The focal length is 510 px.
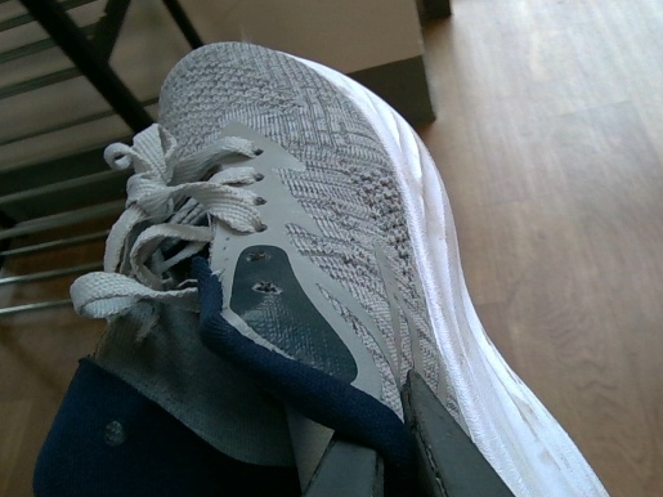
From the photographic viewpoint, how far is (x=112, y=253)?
0.459 ft

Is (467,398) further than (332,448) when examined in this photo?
Yes

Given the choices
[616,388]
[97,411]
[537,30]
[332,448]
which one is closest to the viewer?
[332,448]

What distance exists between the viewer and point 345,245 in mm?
116

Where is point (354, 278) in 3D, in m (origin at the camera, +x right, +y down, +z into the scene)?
(0.005, 0.006, 0.106)

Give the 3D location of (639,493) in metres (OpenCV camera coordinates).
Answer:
(0.307, 0.245, 0.484)

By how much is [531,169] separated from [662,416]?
0.36m

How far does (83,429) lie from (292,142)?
0.09m

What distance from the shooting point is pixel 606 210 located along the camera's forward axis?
25.99 inches

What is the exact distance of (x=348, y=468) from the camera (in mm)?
68

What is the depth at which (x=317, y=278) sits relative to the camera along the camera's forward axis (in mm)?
103

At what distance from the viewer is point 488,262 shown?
0.67 m

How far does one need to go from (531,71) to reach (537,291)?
1.349 feet

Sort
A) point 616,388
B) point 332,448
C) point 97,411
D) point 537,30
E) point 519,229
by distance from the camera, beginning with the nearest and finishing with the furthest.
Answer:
point 332,448, point 97,411, point 616,388, point 519,229, point 537,30

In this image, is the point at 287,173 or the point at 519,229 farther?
the point at 519,229

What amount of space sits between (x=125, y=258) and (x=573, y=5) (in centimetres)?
101.1

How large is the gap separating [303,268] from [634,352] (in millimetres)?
583

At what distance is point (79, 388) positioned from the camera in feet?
0.39

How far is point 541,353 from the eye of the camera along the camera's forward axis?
58.5cm

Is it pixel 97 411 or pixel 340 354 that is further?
pixel 97 411

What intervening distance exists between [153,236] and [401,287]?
6.6 cm

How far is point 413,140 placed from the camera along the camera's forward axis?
0.556ft

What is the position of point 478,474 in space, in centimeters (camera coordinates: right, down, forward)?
(2.0, 3.1, 6.7)
